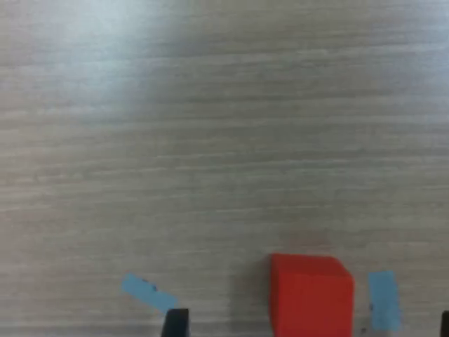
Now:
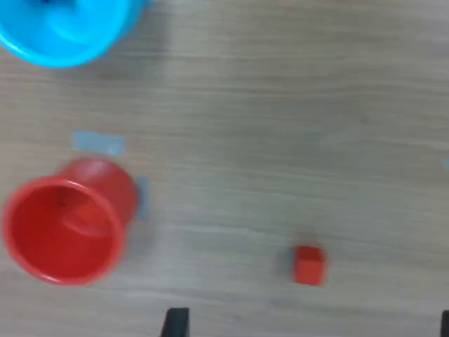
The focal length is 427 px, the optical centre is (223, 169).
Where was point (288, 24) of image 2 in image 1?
out of view
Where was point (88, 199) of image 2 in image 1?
out of view
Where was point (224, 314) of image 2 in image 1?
out of view
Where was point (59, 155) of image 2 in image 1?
out of view
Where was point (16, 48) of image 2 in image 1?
out of view
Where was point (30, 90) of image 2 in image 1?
out of view
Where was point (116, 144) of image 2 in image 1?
out of view
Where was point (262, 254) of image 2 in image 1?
out of view
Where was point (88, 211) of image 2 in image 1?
out of view
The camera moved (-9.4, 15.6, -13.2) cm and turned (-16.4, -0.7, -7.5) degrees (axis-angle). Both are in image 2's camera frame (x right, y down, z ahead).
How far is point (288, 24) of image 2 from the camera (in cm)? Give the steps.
Match in image 1: out of view, so can't triangulate
Depth by eye ~ 33.1 cm
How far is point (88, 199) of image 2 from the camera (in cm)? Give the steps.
Match in image 1: out of view, so can't triangulate
Depth by eye ~ 39.1 cm
